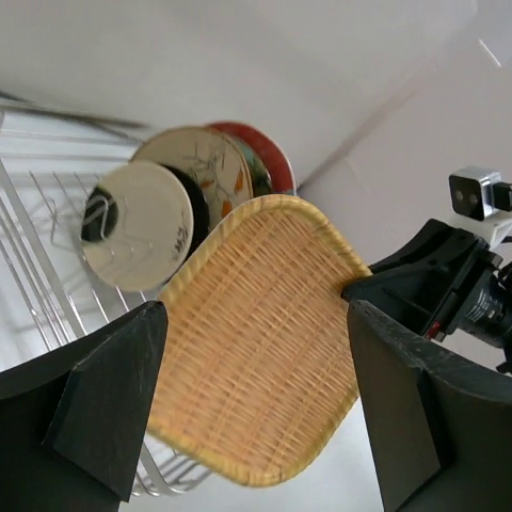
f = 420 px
Compared with panning right, does panning the camera left carry more or less chance of the cream plate located at (137, 255) blocking the middle of the view? Answer: More.
To centre the cream plate located at (137, 255) in a zoomed-in view, which direction should the view window pan, right or left? Answer: Left.
